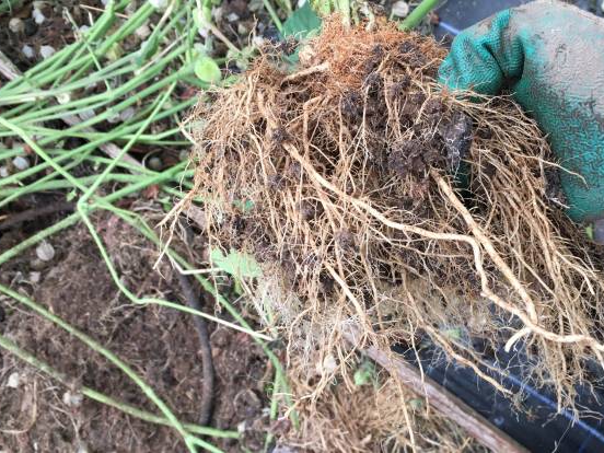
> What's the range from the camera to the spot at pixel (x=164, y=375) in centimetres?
I'd say 64.4 cm.
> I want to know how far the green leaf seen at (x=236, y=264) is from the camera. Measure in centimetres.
47.4 cm.
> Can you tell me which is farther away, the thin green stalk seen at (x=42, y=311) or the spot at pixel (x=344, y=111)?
The thin green stalk seen at (x=42, y=311), I'd say.
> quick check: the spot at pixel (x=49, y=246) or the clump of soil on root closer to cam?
Closer: the clump of soil on root
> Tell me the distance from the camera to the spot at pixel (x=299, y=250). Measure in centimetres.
Close to 42.6 cm.
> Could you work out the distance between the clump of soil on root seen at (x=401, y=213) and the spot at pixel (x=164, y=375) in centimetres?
31.9 cm or so.
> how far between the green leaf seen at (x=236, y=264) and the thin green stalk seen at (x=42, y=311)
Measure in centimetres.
About 23.2 cm, straight-line.
